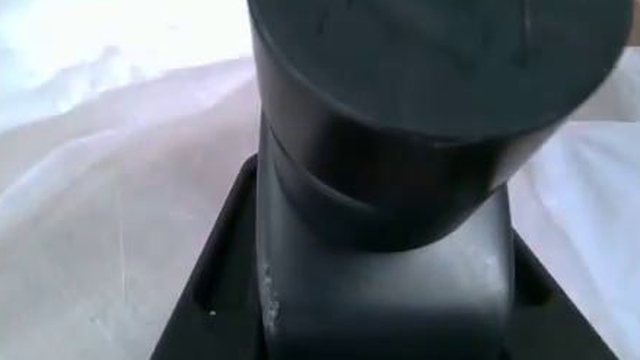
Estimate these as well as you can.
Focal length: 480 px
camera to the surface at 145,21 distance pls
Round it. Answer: 6in
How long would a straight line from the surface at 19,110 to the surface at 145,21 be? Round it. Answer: 2in
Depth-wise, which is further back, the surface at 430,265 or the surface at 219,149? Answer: The surface at 219,149
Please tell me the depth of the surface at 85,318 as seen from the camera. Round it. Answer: 9in
